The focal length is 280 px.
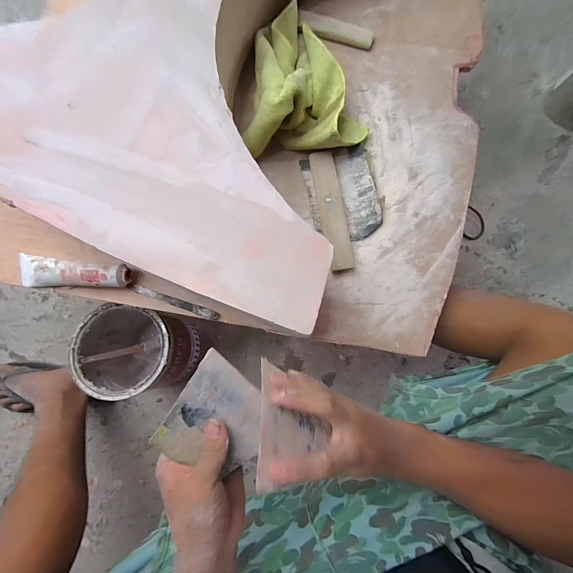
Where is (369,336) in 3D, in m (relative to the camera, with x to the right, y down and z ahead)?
(0.126, 0.076, 0.419)

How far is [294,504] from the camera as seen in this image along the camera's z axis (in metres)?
0.359

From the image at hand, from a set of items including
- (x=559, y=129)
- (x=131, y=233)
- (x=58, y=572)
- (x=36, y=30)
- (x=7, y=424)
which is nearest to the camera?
(x=131, y=233)

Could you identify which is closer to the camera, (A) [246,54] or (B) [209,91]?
(B) [209,91]

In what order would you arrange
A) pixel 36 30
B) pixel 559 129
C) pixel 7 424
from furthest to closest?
pixel 559 129, pixel 7 424, pixel 36 30

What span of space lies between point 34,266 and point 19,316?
1.308ft

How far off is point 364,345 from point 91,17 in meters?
0.577

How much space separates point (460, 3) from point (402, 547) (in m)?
0.879

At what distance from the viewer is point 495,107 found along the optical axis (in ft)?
2.606

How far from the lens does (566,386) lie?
320mm

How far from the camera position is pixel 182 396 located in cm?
26.2

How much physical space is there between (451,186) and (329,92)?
0.257 meters

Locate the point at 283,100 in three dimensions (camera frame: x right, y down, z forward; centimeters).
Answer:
(-0.4, -25.9, 38.5)

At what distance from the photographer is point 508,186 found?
768 millimetres

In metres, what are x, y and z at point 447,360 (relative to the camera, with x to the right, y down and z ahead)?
(0.391, 0.180, 0.671)

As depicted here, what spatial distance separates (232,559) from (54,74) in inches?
22.66

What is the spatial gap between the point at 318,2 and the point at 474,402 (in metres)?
0.747

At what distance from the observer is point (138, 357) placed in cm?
61.8

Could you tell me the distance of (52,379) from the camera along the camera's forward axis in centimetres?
55.2

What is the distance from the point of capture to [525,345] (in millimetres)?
384

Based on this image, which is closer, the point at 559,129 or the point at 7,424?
the point at 7,424

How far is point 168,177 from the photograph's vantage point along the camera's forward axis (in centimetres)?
31.8

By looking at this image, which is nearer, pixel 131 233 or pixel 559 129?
pixel 131 233
